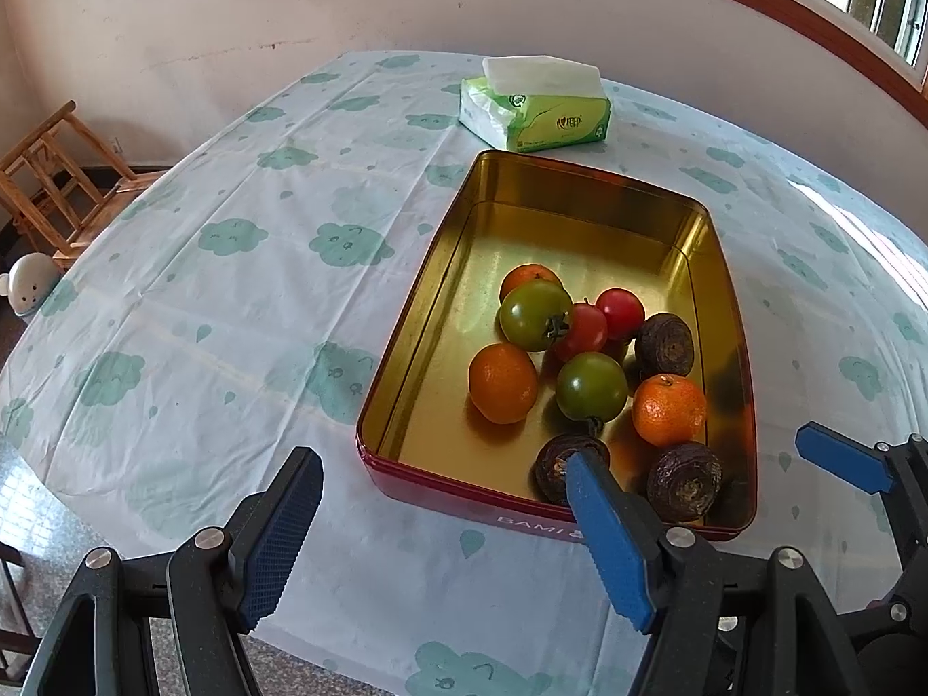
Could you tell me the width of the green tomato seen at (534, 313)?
3.7 cm
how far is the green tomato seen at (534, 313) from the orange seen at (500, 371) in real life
3.1 cm
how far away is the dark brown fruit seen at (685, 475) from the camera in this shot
16.4 cm
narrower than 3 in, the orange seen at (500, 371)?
Yes
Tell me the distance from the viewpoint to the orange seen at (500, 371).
19.4 cm
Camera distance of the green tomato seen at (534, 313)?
19.2 cm
